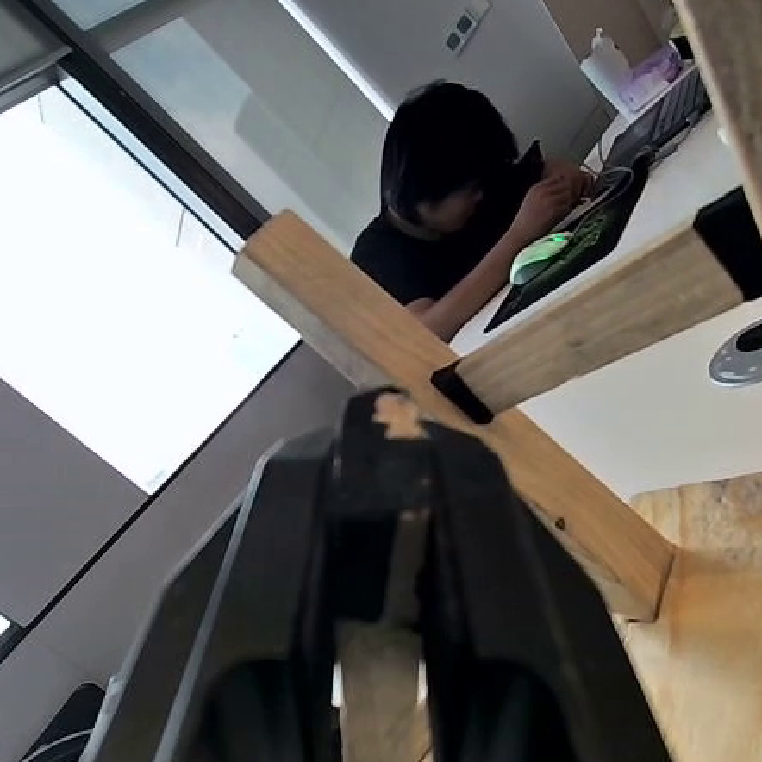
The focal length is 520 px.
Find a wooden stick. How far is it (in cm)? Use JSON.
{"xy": [335, 306], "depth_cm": 20.1}
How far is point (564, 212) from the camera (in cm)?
92.1
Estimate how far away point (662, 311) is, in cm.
14.4
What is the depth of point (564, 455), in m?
0.211
